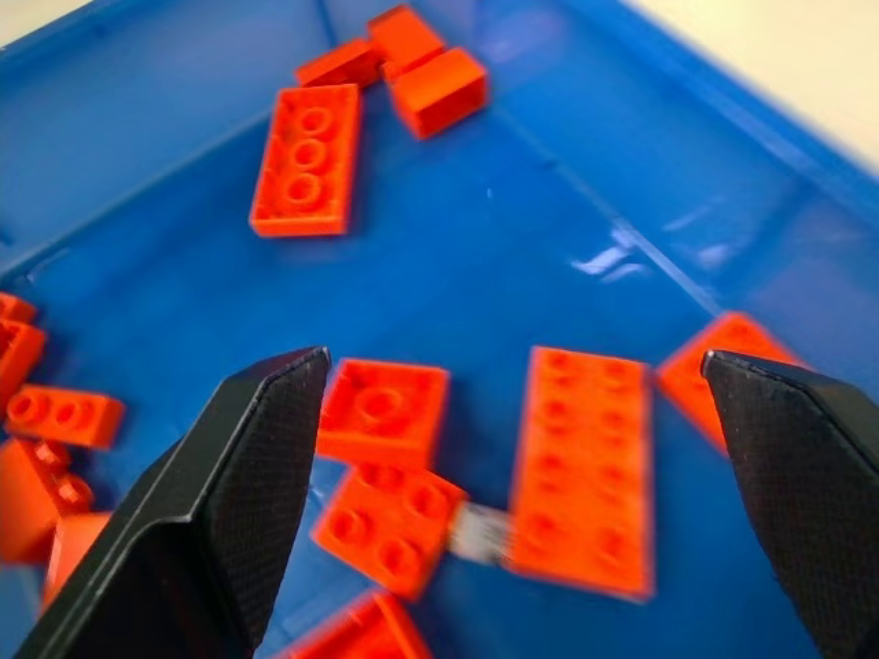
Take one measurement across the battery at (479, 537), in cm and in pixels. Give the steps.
True size ≈ 1.4 cm
Opposite edges: (475, 561), (486, 507)
Size in pixels = √((486 - 475)² + (561 - 507)²) = 55 px
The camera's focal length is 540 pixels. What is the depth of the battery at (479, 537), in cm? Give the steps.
Depth = focal length · true size / size in pixels = 540 · 1.4 / 55 = 13.7 cm
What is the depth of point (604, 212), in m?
0.18
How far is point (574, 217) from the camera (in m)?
0.18
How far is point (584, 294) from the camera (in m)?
0.17
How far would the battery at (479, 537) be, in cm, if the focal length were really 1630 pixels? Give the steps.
Depth = focal length · true size / size in pixels = 1630 · 1.4 / 55 = 41.5 cm
